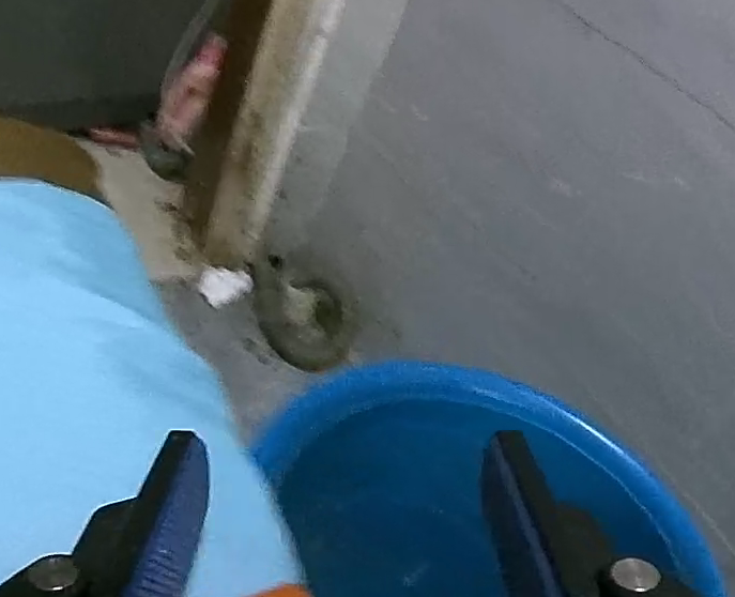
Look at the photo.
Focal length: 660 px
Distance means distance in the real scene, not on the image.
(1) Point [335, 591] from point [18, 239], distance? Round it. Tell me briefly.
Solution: Looks like 39cm.
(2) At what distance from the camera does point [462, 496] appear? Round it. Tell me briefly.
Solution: Point [462, 496] sits about 42cm away.
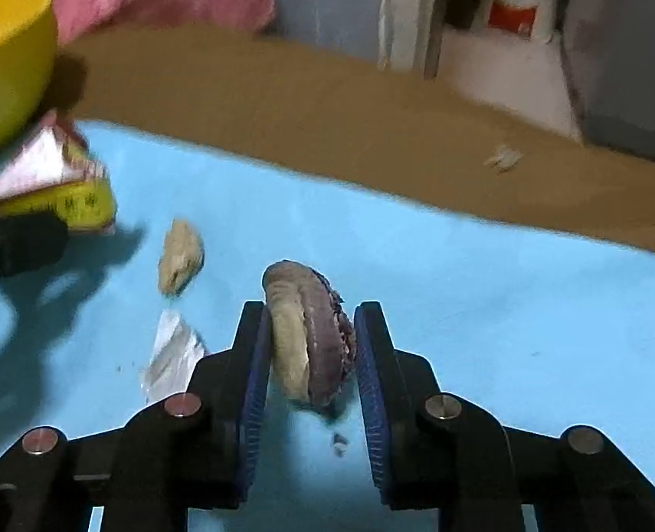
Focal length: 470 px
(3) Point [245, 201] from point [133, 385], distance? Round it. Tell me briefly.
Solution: Looks like 8cm.
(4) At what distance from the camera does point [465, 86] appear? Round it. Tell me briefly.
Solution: Point [465, 86] sits about 110cm away.
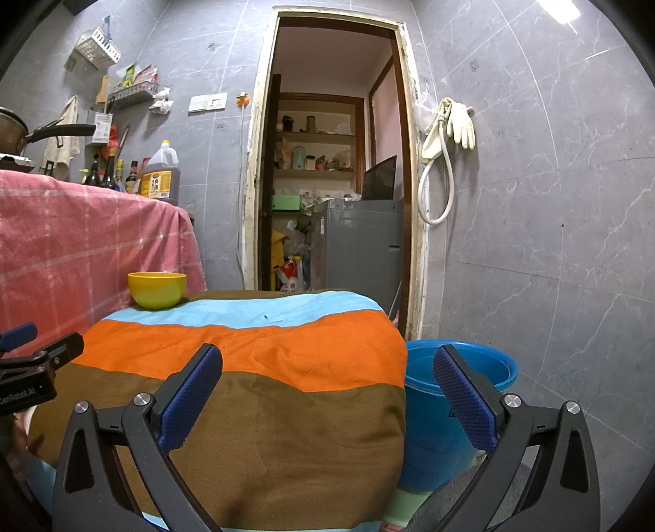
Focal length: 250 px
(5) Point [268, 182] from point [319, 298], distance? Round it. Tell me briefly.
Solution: Looks like 154cm.
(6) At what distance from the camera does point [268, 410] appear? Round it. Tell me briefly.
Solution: Point [268, 410] sits about 18cm away.
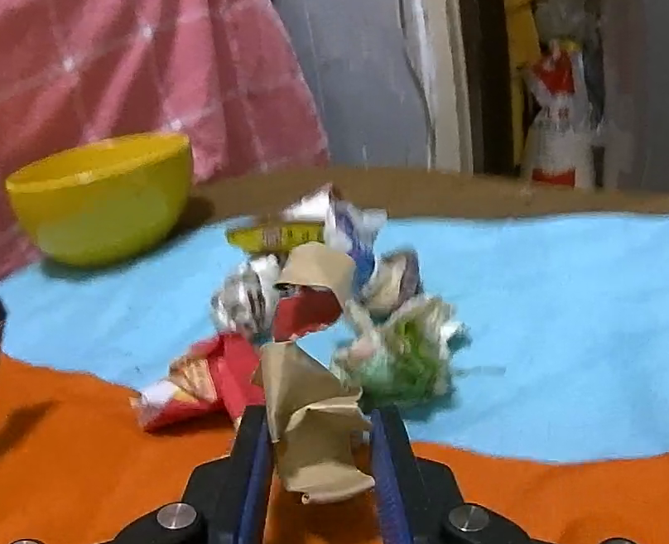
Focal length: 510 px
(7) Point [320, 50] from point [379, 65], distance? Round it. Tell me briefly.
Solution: Looks like 9cm.
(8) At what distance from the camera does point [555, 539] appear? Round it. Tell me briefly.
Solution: Point [555, 539] sits about 11cm away.
